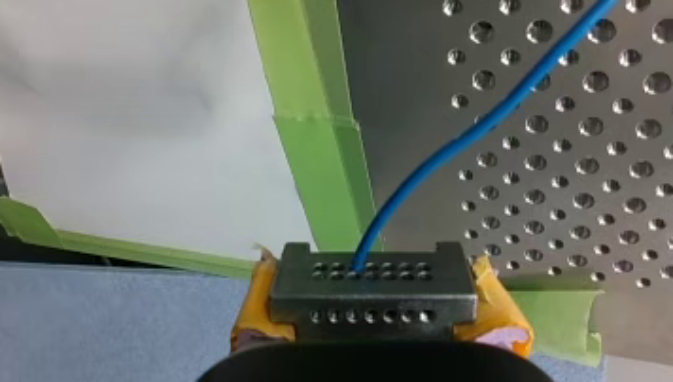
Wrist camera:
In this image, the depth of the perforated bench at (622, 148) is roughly 225 mm.
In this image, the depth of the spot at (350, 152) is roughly 278 mm.
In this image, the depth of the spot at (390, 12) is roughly 218 mm.
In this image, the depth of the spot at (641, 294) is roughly 275 mm.
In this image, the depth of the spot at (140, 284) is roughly 454 mm.
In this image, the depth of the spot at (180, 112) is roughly 307 mm.
